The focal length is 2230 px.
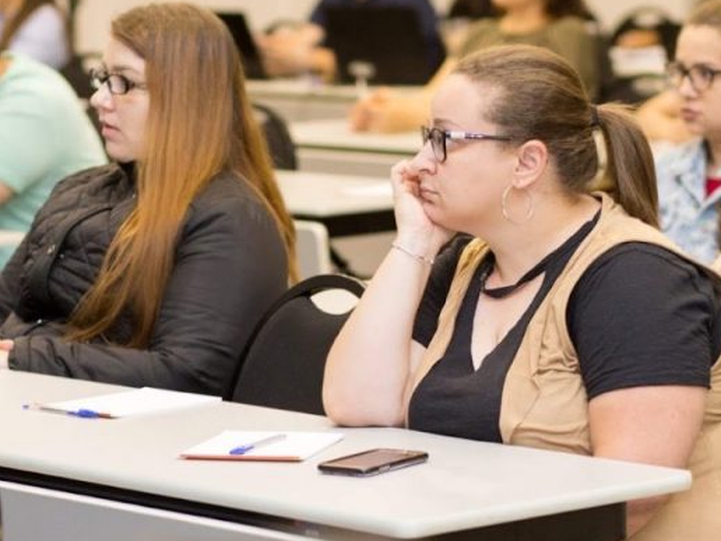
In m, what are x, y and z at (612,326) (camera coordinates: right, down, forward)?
(0.32, 0.07, 2.84)

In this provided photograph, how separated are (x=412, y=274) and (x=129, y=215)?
91cm

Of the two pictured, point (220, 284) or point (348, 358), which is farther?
point (220, 284)

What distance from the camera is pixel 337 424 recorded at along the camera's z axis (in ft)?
10.2

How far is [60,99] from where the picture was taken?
5137 millimetres

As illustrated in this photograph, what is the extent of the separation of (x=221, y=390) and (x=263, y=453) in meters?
0.90

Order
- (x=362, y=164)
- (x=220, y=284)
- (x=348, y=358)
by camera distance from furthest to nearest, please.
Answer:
(x=362, y=164), (x=220, y=284), (x=348, y=358)

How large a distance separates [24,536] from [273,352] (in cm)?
66

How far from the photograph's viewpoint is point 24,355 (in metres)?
3.79

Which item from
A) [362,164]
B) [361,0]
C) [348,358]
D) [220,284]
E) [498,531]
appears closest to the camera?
[498,531]

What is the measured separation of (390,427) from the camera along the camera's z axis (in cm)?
307

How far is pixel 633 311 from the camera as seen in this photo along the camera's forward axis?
2.82 meters

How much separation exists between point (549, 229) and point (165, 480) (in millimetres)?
648

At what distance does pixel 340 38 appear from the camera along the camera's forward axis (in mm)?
8685

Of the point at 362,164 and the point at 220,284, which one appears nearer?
the point at 220,284

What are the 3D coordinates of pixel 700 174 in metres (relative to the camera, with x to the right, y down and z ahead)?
(0.71, -0.20, 4.66)

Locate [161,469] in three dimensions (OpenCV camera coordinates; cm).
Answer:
(-25, 25, 281)

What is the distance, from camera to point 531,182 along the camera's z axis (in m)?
3.03

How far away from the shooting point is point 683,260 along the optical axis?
2.89 meters

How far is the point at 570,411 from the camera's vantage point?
2897mm

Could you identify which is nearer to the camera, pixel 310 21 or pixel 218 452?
pixel 218 452

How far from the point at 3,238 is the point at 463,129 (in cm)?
218

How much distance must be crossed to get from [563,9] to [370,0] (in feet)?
7.12
